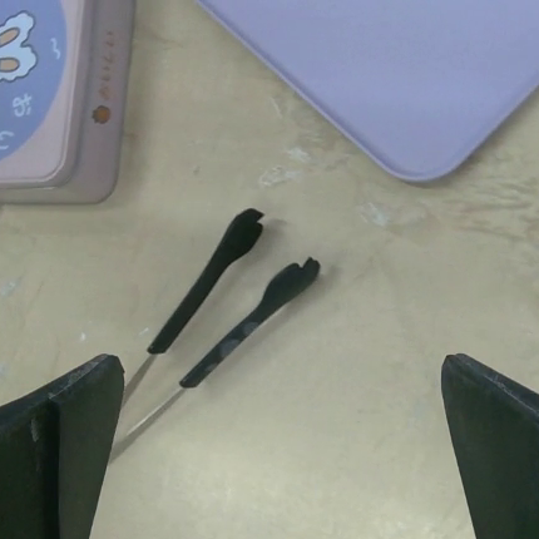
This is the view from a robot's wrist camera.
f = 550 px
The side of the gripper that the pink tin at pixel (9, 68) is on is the left.
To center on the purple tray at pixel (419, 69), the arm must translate right.
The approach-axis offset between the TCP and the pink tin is 30 centimetres.
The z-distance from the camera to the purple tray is 36 centimetres.
